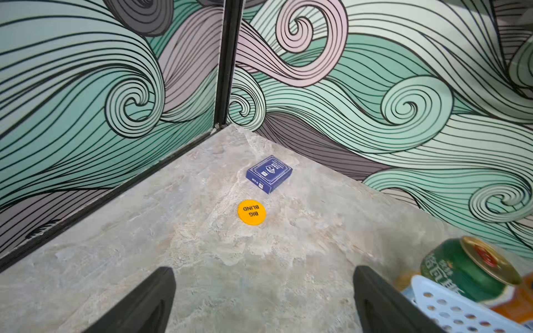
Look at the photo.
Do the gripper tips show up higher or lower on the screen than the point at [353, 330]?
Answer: Higher
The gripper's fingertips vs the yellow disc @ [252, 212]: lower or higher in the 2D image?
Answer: Lower
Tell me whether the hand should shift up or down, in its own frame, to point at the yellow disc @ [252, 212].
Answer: Down
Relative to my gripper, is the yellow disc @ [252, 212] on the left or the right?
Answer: Left
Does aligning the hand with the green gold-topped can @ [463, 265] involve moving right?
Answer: Yes
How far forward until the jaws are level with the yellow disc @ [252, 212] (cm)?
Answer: 19.1 cm
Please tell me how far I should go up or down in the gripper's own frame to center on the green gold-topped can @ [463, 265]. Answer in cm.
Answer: 9.4 cm down
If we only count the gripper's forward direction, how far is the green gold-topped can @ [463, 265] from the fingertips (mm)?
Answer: 77 mm
